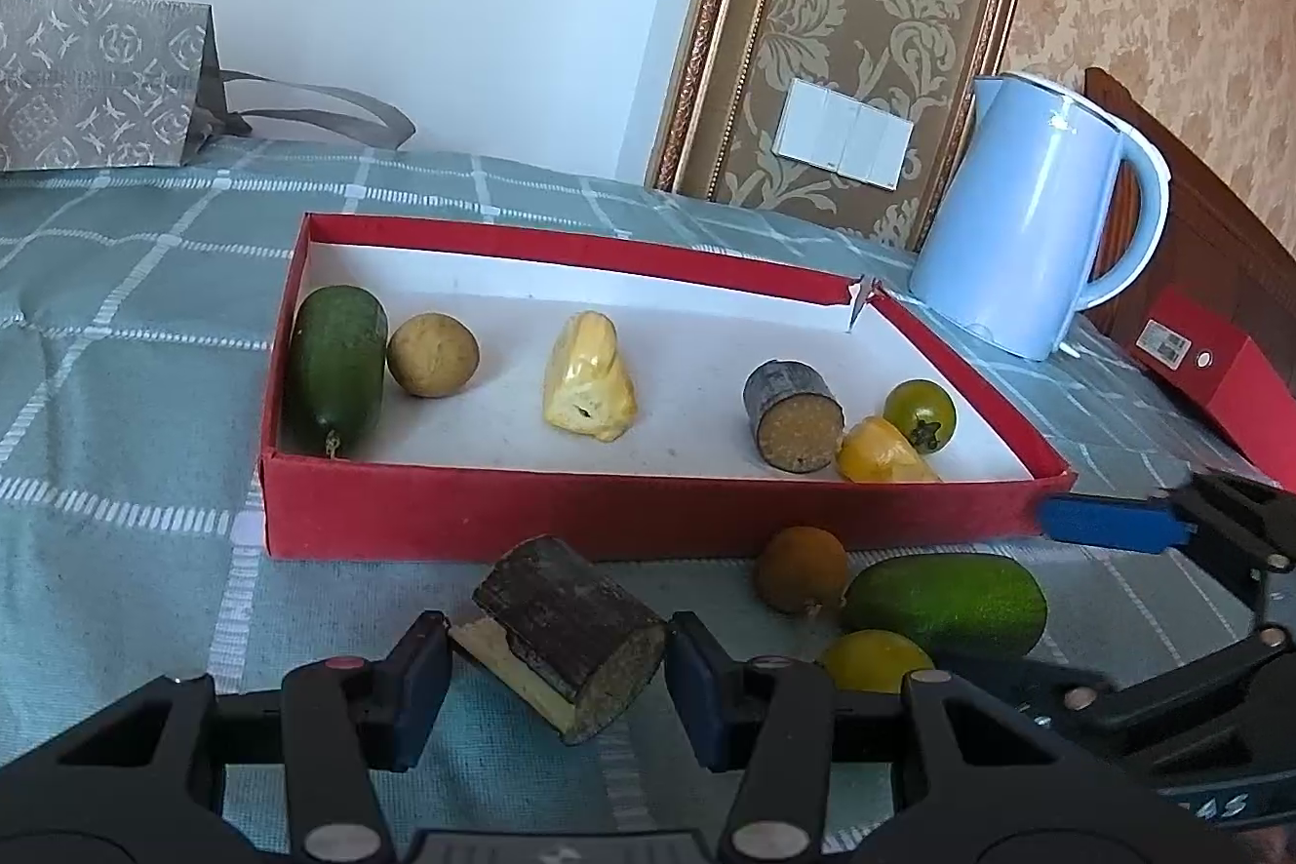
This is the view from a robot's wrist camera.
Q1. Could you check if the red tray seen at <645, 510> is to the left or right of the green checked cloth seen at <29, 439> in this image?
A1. right

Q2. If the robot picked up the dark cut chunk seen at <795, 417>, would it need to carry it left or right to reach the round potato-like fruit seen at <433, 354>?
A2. left

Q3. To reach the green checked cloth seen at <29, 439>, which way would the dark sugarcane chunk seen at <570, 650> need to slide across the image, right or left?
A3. left

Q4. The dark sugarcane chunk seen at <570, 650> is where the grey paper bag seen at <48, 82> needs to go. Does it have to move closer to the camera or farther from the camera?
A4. closer

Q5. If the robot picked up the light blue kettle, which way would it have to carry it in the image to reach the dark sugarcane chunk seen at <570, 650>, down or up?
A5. down

